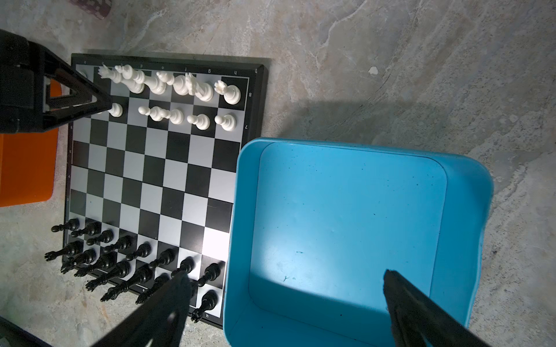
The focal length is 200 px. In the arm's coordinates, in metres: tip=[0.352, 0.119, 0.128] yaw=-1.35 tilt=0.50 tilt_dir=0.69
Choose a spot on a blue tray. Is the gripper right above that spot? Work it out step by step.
Blue tray: at (470, 210)
Going straight down, the gripper lands at: (310, 218)
Offset right in the image ≈ 0.120 m
Offset up in the image ≈ 0.022 m
Image right, in the arm's axes = (cos(yaw), sin(yaw)) = (cos(-1.35), sin(-1.35)) = (0.219, -0.976)
Image up, in the arm's axes = (-sin(yaw), cos(yaw)) = (0.976, 0.219)
Move = offset right × image right + offset up × image up = 0.120 × (0.219, -0.976) + 0.022 × (0.976, 0.219) = (0.048, -0.112) m
Goal = tip + move = (0.352, 0.119) + (0.048, -0.112) = (0.400, 0.007) m
Distance to move = √(0.048² + (-0.112)²) = 0.122 m
Lined up (within 0.02 m)? 0.122 ≥ 0.02, so no
